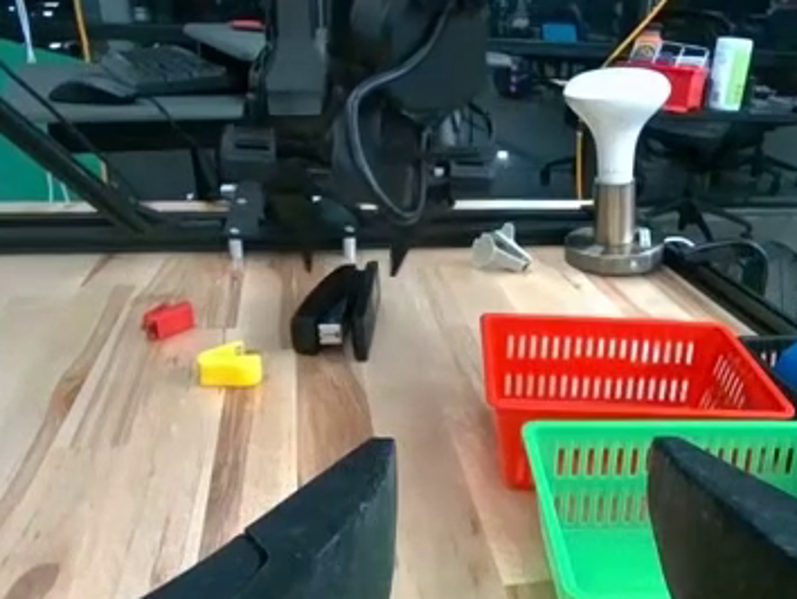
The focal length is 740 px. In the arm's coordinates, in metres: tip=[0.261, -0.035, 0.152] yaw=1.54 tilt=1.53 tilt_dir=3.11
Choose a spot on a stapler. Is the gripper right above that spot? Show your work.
Stapler: pixel (336, 305)
Going straight down, the gripper lands: below the picture
Error right in the picture ≈ -0.099 m
Error up in the picture ≈ 0.411 m
Picture right, in the arm's axes = (cos(yaw), sin(yaw)) = (cos(1.54), sin(1.54)) = (0.031, 1.000)
Picture up, in the arm's axes = (-sin(yaw), cos(yaw)) = (-1.000, 0.031)
Move = error right · picture right + error up · picture up = -0.099 · (0.031, 1.000) + 0.411 · (-1.000, 0.031) = (-0.414, -0.086) m
Goal = tip + move = (0.261, -0.035) + (-0.414, -0.086) = (-0.153, -0.121) m
Distance to move = √((-0.414)² + (-0.086)²) = 0.423 m
Lined up (within 0.02 m)? 0.423 ≥ 0.02, so no
